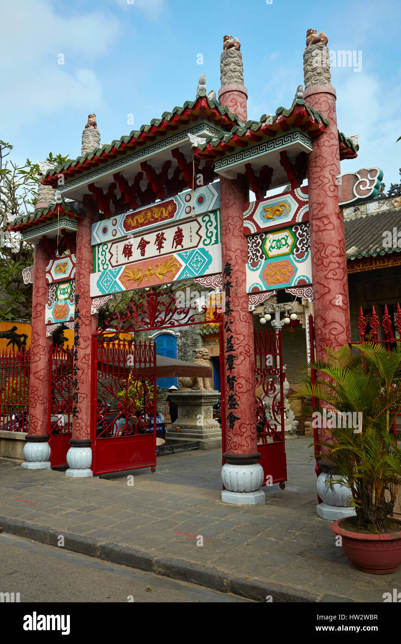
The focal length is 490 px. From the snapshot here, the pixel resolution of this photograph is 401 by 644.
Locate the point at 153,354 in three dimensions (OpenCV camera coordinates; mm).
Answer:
(-938, 651, 9766)

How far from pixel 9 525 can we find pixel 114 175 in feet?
18.0

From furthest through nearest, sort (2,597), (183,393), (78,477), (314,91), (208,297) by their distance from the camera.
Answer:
(208,297) > (183,393) > (78,477) > (314,91) > (2,597)

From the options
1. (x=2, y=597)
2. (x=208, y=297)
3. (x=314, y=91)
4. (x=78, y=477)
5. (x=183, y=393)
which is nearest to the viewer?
(x=2, y=597)

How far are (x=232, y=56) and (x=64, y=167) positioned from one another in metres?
3.36

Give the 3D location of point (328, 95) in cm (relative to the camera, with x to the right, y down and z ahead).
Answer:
(164, -292, 631)

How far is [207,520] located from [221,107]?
5362 mm

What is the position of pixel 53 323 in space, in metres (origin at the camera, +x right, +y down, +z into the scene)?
(-2.93, 0.03, 9.72)

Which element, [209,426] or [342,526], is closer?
[342,526]

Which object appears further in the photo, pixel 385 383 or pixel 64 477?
pixel 64 477

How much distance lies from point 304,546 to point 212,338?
15.7m

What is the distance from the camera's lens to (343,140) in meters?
6.59

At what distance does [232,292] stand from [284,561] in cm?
348

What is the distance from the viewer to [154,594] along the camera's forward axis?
3.92 meters

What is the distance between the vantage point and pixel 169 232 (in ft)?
25.3

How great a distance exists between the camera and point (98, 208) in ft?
30.8

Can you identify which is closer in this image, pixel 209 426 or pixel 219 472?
pixel 219 472

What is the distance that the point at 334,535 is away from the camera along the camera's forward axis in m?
5.04

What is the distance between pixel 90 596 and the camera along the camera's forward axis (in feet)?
12.6

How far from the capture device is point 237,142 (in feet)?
20.6

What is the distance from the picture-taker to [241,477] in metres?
6.36

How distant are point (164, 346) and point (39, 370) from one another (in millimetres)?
11959

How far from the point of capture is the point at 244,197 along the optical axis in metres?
6.92
